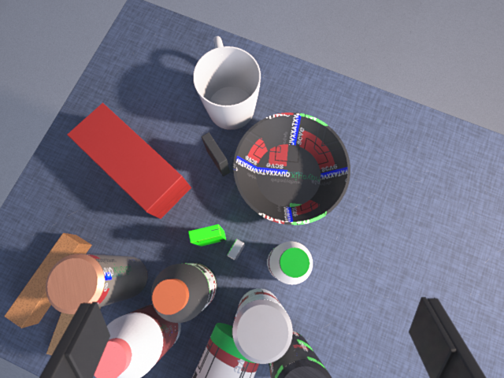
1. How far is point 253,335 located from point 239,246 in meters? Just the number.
0.115
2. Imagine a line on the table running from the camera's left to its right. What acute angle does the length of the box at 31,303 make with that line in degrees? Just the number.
60
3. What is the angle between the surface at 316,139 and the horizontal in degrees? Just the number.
58
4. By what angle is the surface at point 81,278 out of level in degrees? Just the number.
0
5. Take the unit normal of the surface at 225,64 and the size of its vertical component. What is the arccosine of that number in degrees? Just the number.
85
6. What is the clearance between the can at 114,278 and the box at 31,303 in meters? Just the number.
0.039
